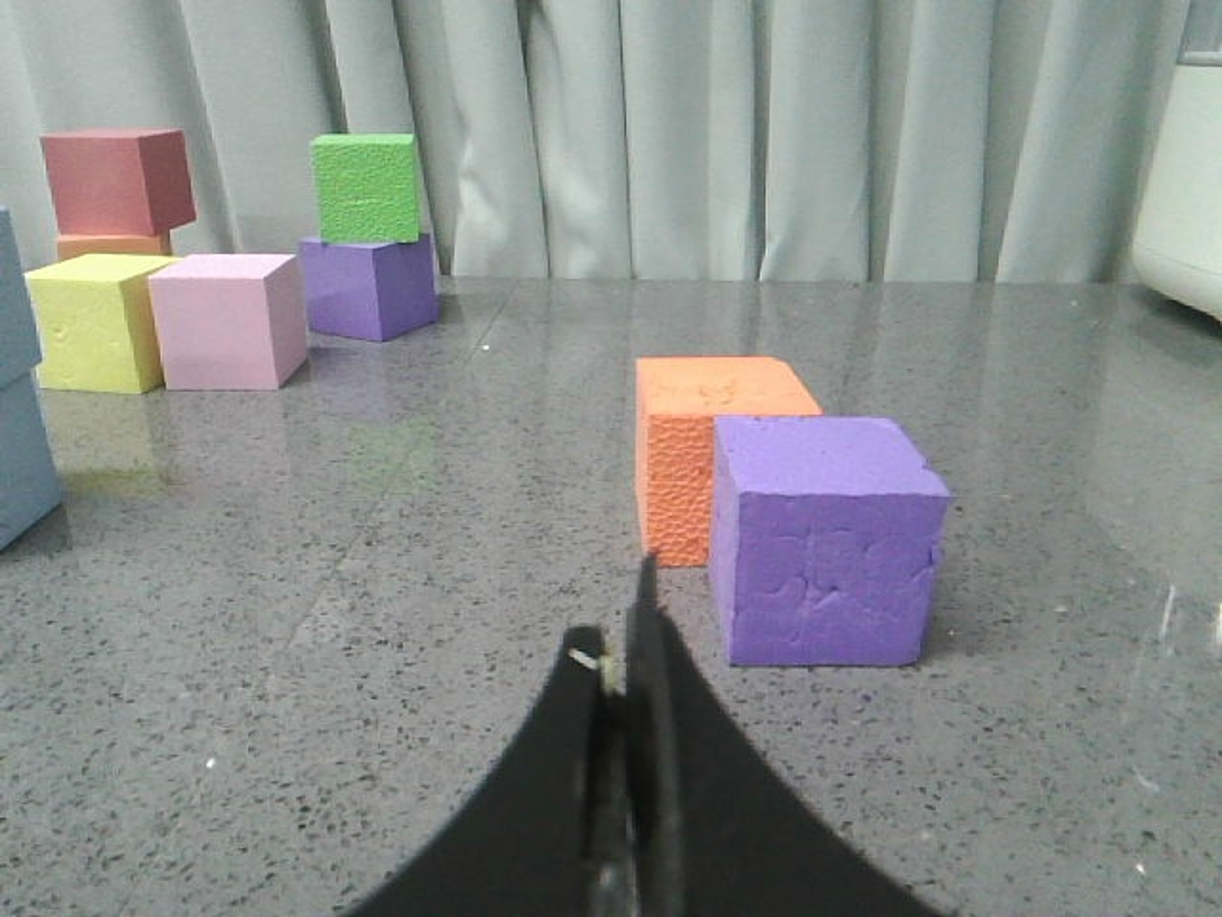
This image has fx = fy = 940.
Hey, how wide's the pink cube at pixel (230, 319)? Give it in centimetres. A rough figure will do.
8 centimeters

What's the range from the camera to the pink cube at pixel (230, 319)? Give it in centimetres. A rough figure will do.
50 centimeters

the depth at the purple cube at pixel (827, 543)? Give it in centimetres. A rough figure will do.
27 centimeters

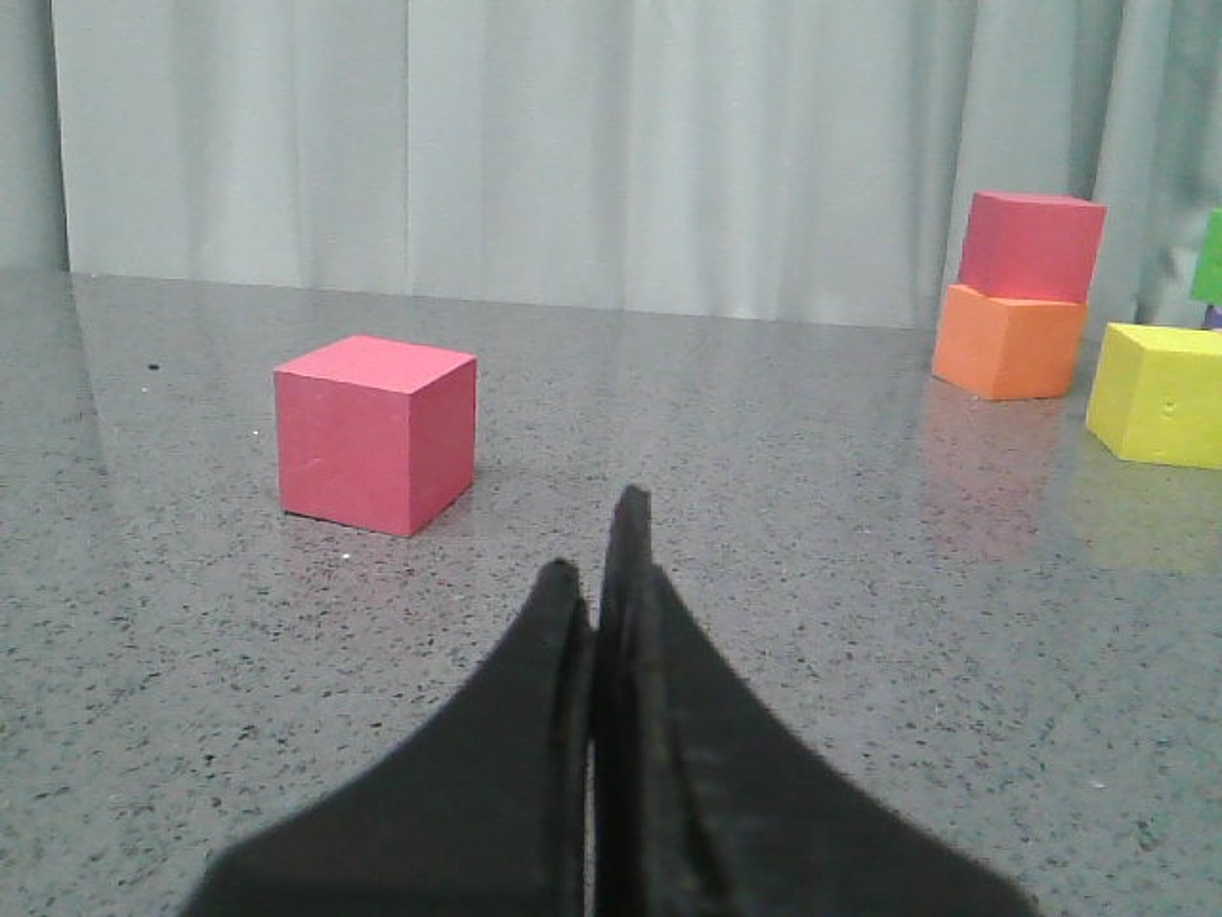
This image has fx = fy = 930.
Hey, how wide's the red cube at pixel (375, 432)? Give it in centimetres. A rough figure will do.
8 centimeters

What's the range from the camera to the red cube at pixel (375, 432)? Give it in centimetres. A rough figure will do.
36 centimeters

